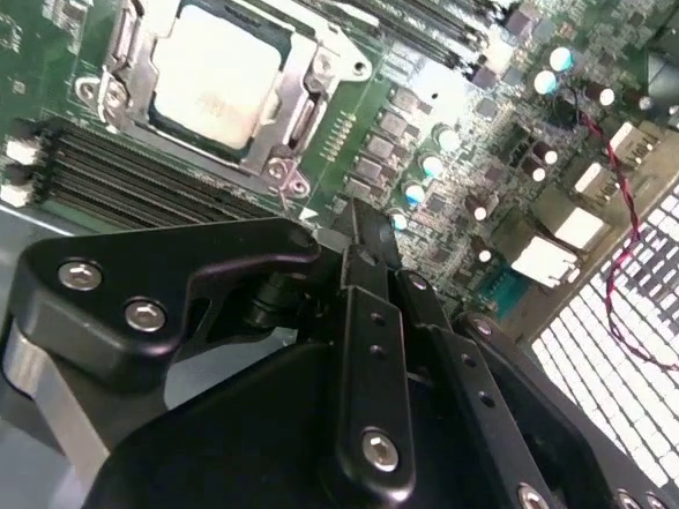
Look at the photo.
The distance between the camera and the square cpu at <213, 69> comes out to 17 cm.
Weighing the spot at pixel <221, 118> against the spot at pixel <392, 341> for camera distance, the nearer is the spot at pixel <392, 341>.
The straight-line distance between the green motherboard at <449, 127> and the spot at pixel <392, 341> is 13 cm.
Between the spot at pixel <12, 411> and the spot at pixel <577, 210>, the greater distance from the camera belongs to the spot at pixel <577, 210>.
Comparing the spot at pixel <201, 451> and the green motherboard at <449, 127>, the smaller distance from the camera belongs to the spot at pixel <201, 451>.
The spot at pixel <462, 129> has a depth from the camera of 19 cm.
